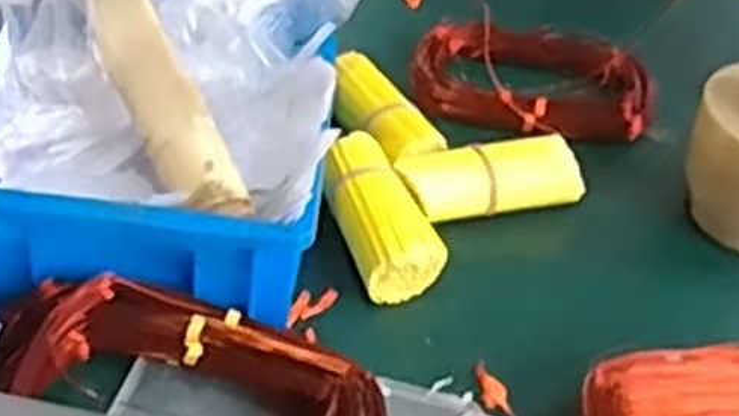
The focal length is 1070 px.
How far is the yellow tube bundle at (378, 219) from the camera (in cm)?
64.2
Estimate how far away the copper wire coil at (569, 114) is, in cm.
78.4
